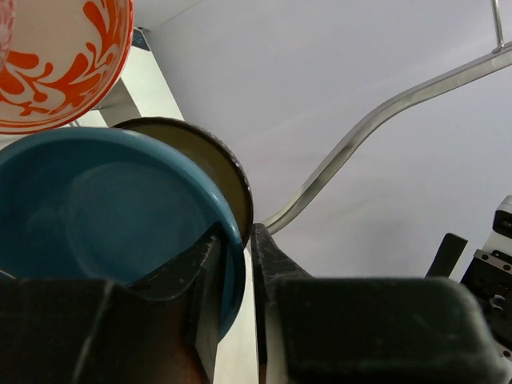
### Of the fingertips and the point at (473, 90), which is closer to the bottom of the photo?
The fingertips are nearer the bottom of the photo than the point at (473, 90).

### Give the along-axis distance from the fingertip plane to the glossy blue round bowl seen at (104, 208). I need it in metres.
The glossy blue round bowl seen at (104, 208) is 0.016 m ahead.

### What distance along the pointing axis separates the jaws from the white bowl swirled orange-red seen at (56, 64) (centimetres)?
Something like 8.8 cm.

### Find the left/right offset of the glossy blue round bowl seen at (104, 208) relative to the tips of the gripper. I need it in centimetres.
Something like 7.1 cm to the left.

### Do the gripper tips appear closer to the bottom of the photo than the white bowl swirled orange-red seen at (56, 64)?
Yes.

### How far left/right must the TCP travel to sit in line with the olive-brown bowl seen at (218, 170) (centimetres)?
1.3 cm to the left, roughly.

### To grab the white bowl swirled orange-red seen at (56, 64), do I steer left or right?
Pretty sure it's left.

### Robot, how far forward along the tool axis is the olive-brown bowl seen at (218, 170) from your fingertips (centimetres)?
Close to 4.3 cm.

